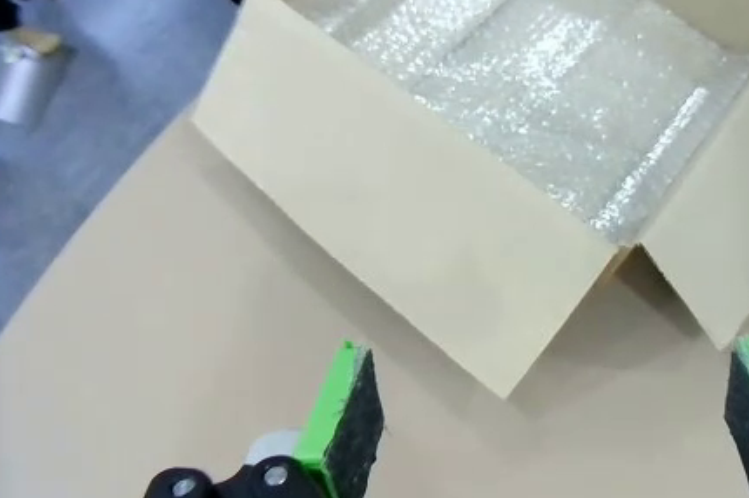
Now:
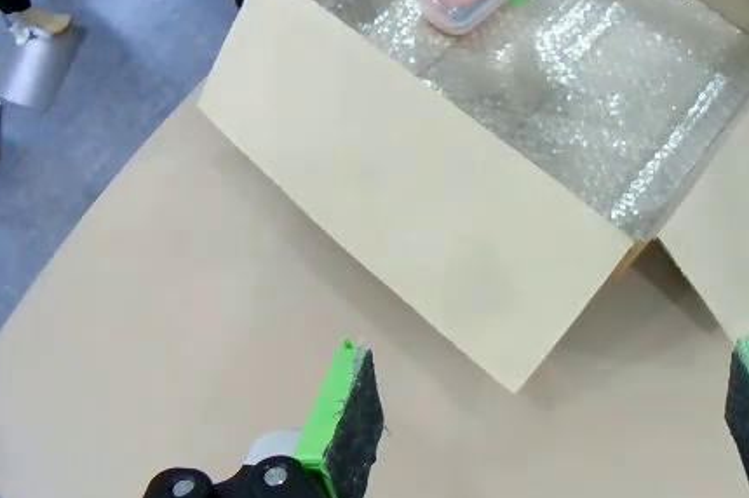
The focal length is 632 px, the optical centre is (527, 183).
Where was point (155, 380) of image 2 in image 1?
[150, 390]
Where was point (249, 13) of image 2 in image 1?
[243, 30]
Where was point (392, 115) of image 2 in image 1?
[383, 129]
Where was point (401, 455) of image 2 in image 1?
[395, 461]
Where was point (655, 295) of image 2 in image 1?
[639, 303]
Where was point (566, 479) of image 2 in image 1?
[556, 484]
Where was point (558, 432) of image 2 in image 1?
[546, 437]
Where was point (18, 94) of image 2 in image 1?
[7, 113]
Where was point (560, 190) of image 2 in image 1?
[545, 199]
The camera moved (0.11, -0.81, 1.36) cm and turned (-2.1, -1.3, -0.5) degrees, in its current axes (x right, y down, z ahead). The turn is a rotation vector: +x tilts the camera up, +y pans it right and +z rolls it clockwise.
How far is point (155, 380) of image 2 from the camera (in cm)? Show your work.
In image 1: (150, 390)
Lens distortion: too large to triangulate
Depth ≈ 41.5 cm
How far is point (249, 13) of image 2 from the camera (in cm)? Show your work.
In image 1: (243, 30)
Lens distortion: too large to triangulate
Depth ≈ 43.8 cm
